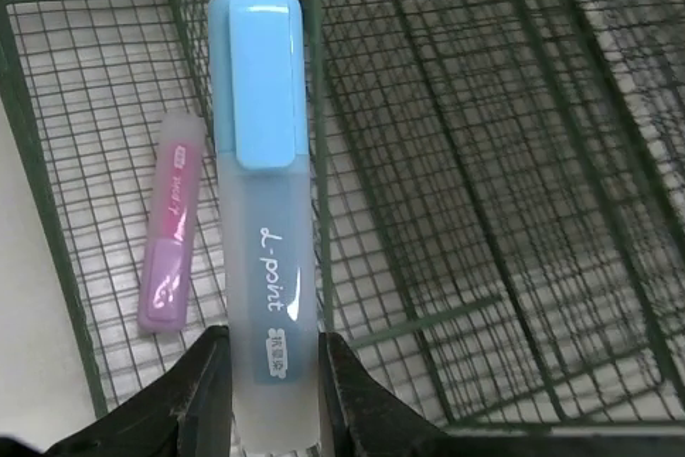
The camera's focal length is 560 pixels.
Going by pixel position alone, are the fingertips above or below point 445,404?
above

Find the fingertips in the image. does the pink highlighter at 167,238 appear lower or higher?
higher

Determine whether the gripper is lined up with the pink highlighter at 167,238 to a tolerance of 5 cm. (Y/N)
N

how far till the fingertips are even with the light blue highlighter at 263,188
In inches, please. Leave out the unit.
0.8

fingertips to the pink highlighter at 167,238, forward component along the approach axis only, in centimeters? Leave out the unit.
10.9

